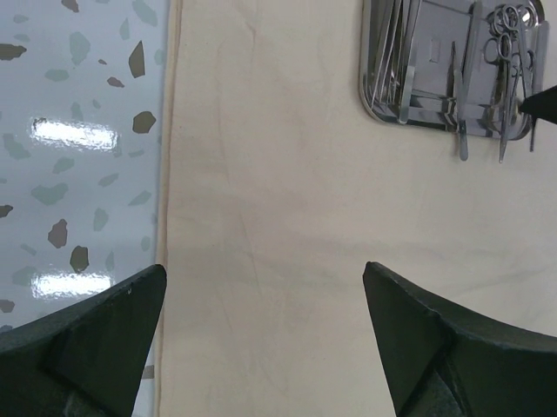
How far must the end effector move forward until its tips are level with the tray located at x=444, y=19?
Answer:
29.4 centimetres ahead.
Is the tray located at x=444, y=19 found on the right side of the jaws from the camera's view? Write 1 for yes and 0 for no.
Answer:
1
